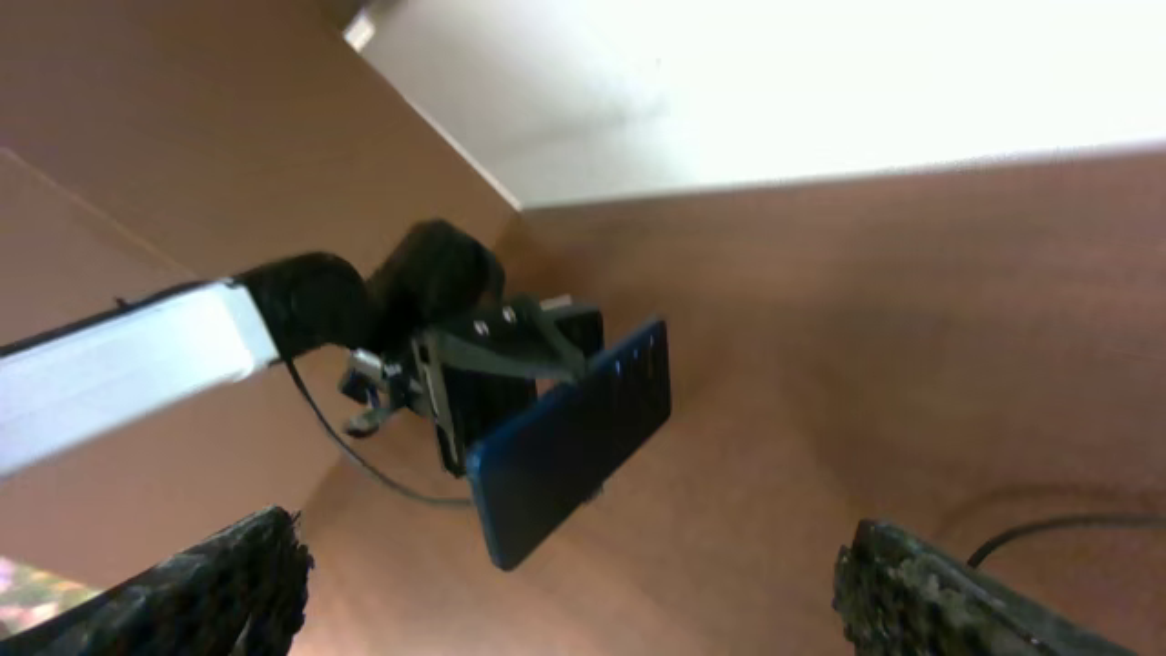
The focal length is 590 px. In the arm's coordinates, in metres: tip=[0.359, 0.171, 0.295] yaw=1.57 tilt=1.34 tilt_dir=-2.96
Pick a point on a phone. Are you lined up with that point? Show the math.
Phone: pixel (540, 465)
Going straight down, the gripper lands: below the picture
Gap right in the picture ≈ -0.110 m
Gap up in the picture ≈ 0.125 m
Picture right, in the arm's axes = (cos(yaw), sin(yaw)) = (cos(1.57), sin(1.57)) = (0.001, 1.000)
Picture up, in the arm's axes = (-sin(yaw), cos(yaw)) = (-1.000, 0.001)
Move = gap right × picture right + gap up × picture up = -0.110 × (0.001, 1.000) + 0.125 × (-1.000, 0.001) = (-0.125, -0.110) m
Target = tip + move = (0.359, 0.171) + (-0.125, -0.110) = (0.234, 0.061) m
Length of the move = √((-0.125)² + (-0.110)²) = 0.167 m
Lined up (within 0.02 m)? 0.167 ≥ 0.02, so no
